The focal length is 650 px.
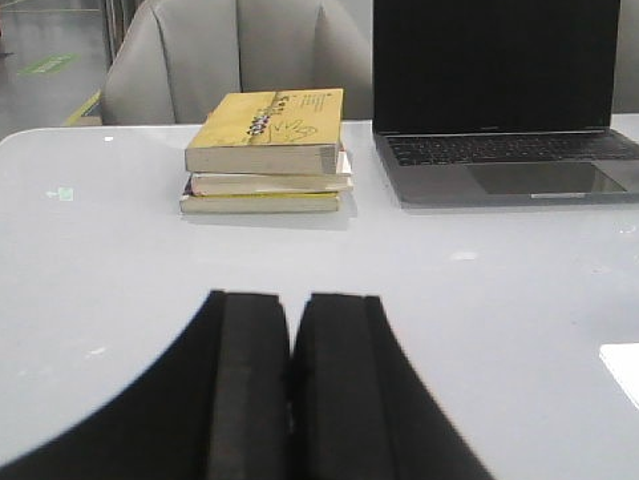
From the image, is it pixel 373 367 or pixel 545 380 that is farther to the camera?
pixel 545 380

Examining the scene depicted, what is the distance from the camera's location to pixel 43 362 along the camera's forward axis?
42.3 cm

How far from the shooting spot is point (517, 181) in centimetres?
67.5

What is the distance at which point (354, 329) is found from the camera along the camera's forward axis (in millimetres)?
105

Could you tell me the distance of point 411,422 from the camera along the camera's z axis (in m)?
0.08

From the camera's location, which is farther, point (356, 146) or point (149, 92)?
point (149, 92)

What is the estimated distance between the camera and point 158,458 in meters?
0.07

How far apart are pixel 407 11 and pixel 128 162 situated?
38.0cm

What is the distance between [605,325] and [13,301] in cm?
42.5

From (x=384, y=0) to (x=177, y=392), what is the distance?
75.6 cm

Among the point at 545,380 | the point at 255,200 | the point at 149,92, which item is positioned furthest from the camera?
the point at 149,92

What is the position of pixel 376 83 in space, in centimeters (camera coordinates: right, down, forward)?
(7.1, -19.4, 79.8)

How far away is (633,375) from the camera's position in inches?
16.35

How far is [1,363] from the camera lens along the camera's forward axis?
1.381 ft

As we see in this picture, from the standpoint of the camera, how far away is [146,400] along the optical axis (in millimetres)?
84

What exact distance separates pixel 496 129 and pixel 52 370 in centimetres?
60.8

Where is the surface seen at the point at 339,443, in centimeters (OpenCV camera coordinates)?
(0.2, 2.4, 7.9)

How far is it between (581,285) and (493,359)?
0.417ft

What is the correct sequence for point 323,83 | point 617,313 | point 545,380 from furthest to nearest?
point 323,83 > point 617,313 > point 545,380

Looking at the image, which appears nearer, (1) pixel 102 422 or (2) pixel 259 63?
(1) pixel 102 422

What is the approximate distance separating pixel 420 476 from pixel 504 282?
45.7 centimetres

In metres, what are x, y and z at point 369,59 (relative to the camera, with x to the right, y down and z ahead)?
(0.086, -0.308, 1.095)

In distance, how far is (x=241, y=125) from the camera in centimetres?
66.9
